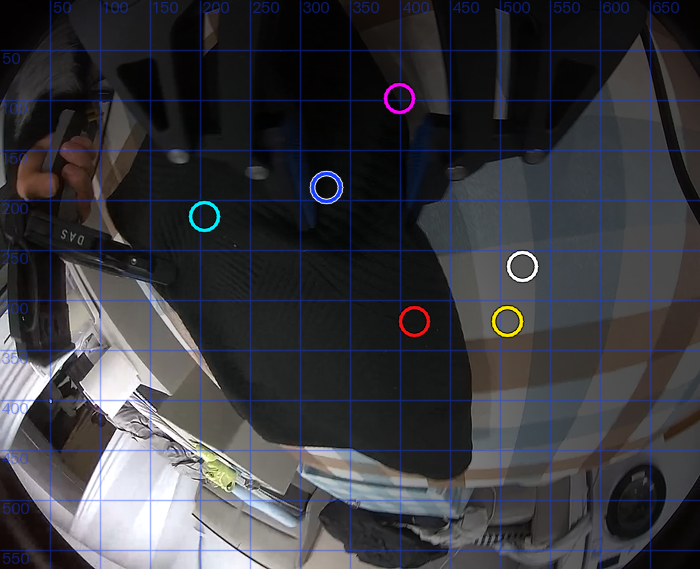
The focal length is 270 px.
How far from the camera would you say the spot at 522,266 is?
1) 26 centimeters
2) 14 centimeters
2
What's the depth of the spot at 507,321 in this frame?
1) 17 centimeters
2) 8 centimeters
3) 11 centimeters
1
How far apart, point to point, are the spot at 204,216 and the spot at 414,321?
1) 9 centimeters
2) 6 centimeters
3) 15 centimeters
3
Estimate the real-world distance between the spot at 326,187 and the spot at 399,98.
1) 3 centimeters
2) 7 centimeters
2
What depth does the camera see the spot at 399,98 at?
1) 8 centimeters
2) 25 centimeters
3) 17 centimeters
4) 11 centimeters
4
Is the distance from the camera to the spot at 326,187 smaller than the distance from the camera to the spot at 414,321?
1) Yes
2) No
1
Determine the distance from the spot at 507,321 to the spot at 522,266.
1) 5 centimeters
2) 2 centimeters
1
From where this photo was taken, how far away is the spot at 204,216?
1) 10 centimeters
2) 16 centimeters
2
